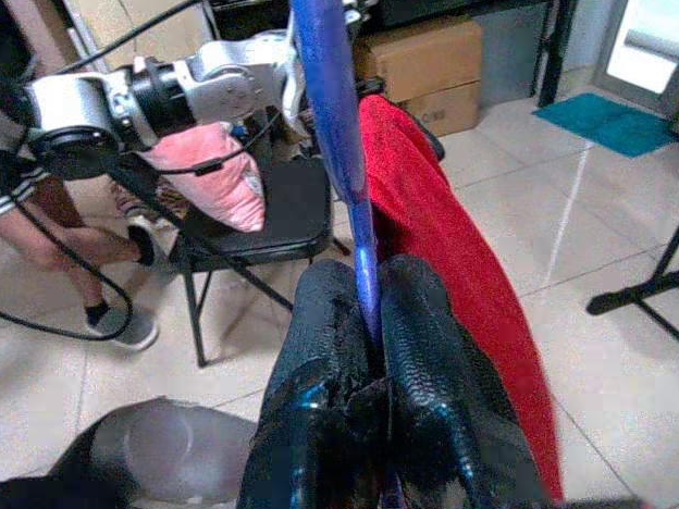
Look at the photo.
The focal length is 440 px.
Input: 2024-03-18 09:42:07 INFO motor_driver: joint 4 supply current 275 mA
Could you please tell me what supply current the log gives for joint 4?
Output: The log gives a supply current of 275 mA for joint 4.
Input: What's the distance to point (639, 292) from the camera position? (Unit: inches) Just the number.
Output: 43.2
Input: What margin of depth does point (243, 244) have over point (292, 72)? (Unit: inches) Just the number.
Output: 23.4
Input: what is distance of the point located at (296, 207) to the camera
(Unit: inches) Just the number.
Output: 40.0
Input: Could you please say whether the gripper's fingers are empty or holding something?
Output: Holding something
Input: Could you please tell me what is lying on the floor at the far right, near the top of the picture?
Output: A teal mat
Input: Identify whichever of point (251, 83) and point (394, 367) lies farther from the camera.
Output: point (251, 83)
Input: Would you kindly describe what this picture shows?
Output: A black gripper holds a blue rod-like object in front of a red cloth, with a robot arm, a chair with a pink cushion, cardboard boxes and a person's legs around it on a tiled floor.
